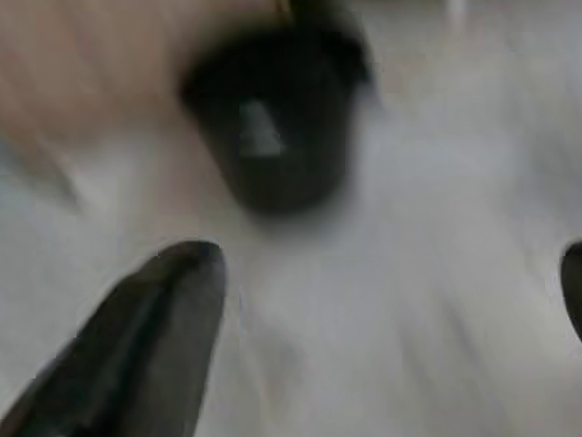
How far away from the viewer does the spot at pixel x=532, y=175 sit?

902mm

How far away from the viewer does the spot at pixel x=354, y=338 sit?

804mm

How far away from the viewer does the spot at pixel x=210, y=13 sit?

881mm

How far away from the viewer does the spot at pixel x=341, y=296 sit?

841mm

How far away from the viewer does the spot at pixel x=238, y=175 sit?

817mm

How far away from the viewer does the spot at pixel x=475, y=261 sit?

835mm

